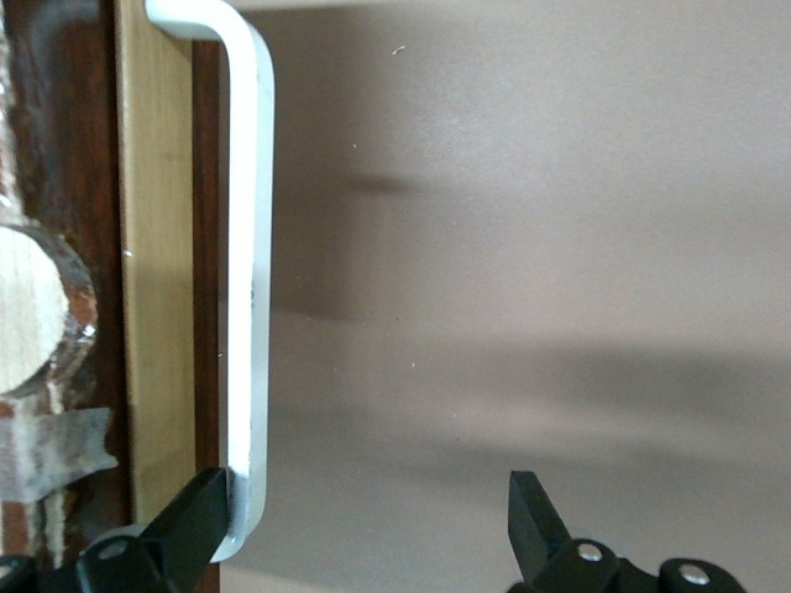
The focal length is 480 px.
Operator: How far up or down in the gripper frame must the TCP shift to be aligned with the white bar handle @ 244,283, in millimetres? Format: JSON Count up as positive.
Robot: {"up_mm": 70}
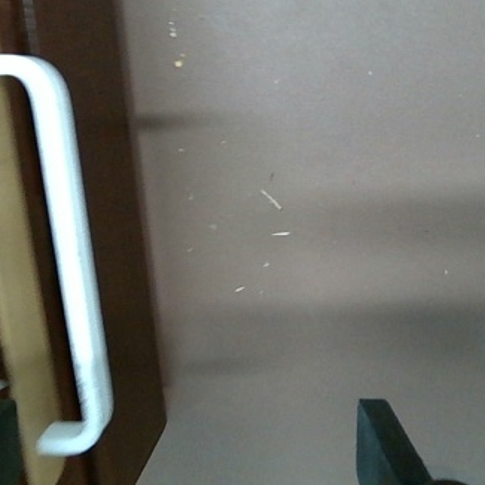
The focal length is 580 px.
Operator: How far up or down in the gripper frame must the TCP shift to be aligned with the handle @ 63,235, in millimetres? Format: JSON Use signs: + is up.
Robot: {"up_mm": 43}
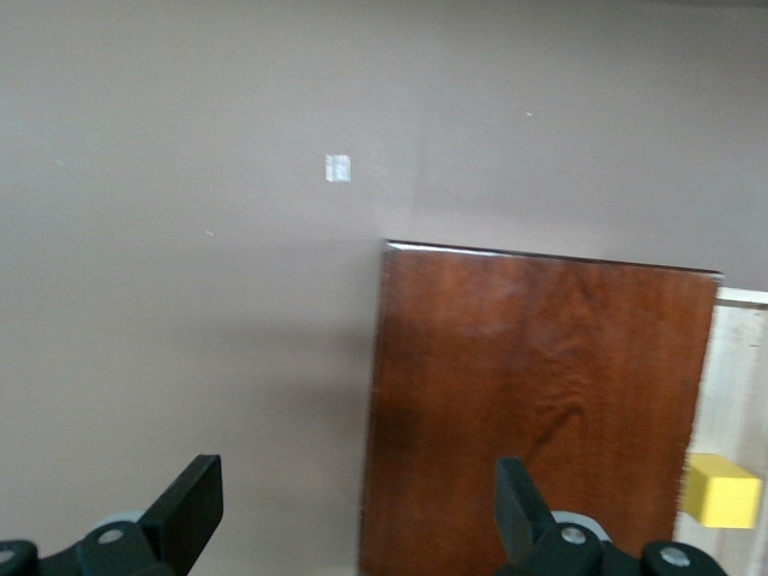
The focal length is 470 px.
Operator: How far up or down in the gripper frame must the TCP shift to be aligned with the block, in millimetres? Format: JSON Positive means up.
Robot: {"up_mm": -144}
